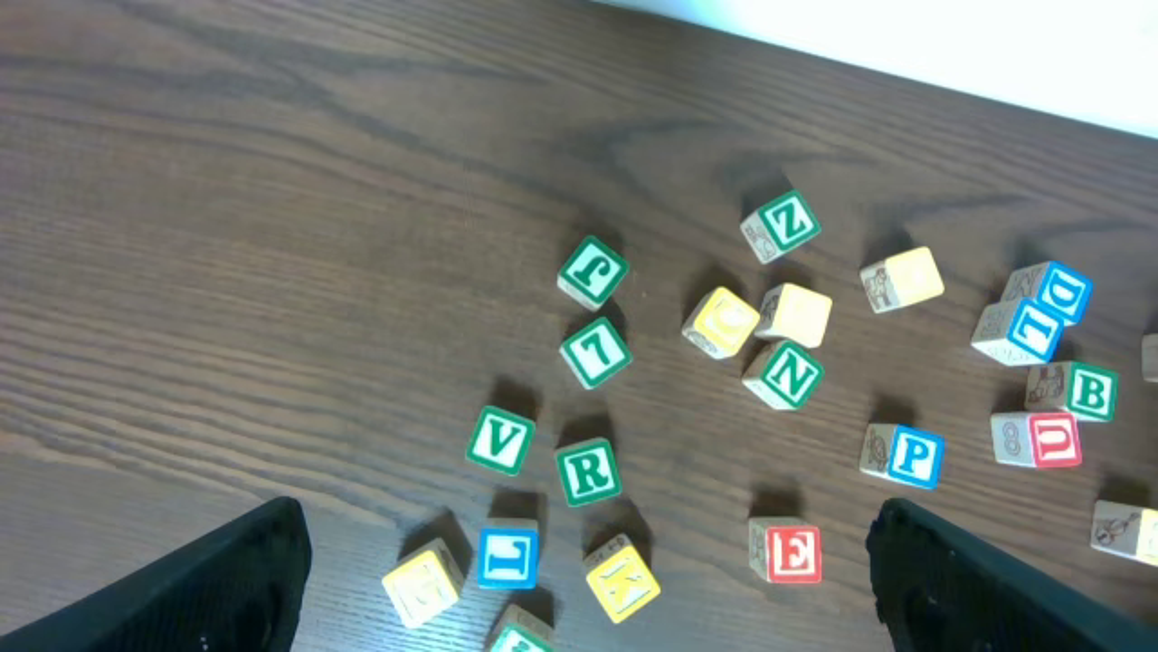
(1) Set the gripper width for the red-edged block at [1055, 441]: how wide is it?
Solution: I'd say 28 mm.
